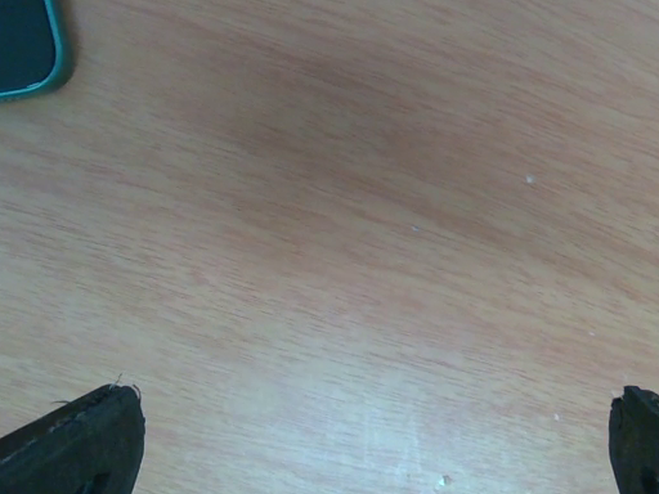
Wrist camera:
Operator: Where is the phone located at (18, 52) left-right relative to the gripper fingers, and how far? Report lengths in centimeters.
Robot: It's 10.4cm to the left.
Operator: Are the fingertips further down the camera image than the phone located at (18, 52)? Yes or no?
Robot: Yes.
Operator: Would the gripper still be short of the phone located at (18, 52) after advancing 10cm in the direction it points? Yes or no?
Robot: no
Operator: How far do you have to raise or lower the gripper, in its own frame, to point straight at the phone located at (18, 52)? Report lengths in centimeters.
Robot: Move 5.7cm up.
